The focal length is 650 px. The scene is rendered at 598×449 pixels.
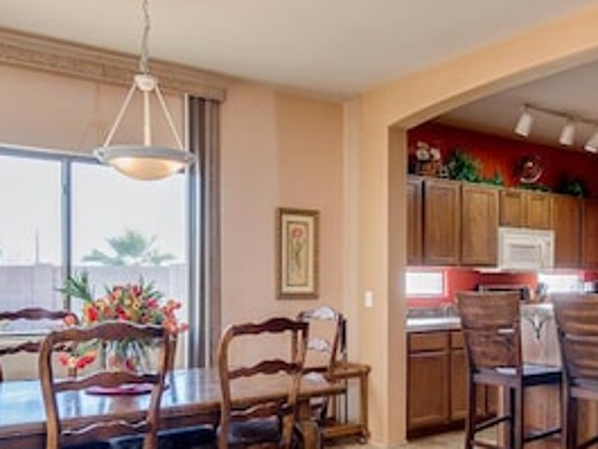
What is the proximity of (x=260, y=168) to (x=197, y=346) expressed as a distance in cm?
145

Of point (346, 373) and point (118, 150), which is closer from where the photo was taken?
point (118, 150)

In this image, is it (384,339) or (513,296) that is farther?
(384,339)

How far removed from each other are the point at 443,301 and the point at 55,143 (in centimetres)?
375

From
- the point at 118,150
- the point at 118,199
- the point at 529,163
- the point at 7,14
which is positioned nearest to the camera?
the point at 118,150

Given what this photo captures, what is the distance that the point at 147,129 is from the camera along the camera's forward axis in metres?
4.18

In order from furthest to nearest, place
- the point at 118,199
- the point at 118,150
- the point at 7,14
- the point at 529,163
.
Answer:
1. the point at 529,163
2. the point at 118,199
3. the point at 7,14
4. the point at 118,150

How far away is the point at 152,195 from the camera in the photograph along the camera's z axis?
15.6 feet

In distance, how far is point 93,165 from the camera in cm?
458

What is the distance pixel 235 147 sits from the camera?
5.02 m

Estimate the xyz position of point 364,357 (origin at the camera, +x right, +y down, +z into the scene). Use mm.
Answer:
(534, 1081, 5141)

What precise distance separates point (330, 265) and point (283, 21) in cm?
210

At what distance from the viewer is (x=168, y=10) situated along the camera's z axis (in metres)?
3.84

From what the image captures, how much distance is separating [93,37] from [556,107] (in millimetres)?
3723

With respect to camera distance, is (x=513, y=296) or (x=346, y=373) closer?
(x=513, y=296)

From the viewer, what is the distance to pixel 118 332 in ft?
7.55

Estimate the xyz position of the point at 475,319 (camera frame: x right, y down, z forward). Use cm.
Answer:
(100, 54, 360)

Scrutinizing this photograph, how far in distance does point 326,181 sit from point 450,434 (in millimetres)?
2365

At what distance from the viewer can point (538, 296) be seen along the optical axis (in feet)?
22.0

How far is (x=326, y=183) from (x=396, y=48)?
1.40 metres

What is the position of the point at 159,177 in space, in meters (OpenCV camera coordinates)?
(-0.71, -0.23, 3.44)

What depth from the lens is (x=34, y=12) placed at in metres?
3.89

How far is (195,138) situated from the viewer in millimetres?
4794
